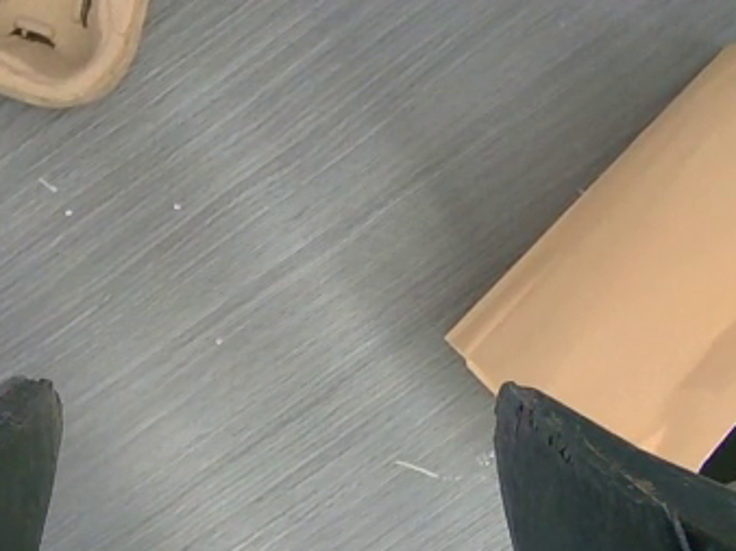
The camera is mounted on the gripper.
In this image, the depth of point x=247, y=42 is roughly 433 mm.
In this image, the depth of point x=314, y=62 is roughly 438 mm.
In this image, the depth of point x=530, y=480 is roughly 130 mm.
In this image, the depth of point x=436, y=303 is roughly 453 mm.
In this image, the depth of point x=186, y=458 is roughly 446 mm.
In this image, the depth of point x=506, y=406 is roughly 145 mm.
